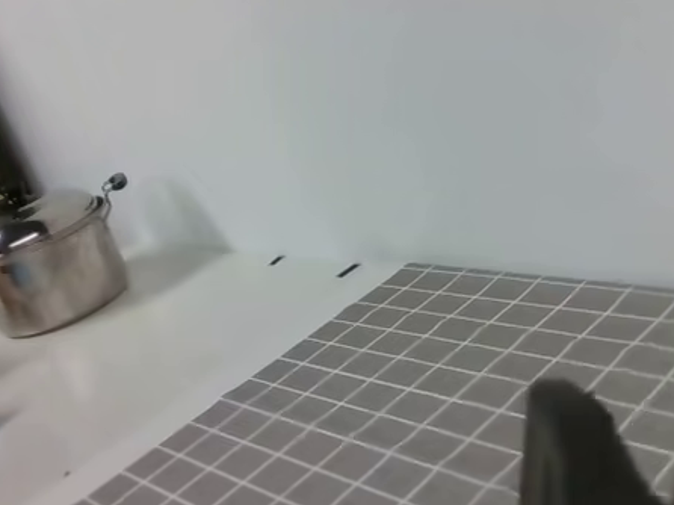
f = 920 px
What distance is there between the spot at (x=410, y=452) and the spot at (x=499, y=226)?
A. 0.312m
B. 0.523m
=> A
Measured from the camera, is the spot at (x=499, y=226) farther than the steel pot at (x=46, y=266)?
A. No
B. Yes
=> A
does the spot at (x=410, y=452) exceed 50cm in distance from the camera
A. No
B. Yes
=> B
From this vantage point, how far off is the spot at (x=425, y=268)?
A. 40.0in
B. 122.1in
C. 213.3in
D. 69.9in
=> A
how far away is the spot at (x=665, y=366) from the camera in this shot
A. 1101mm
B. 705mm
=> B
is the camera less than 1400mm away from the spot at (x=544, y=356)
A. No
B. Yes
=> B
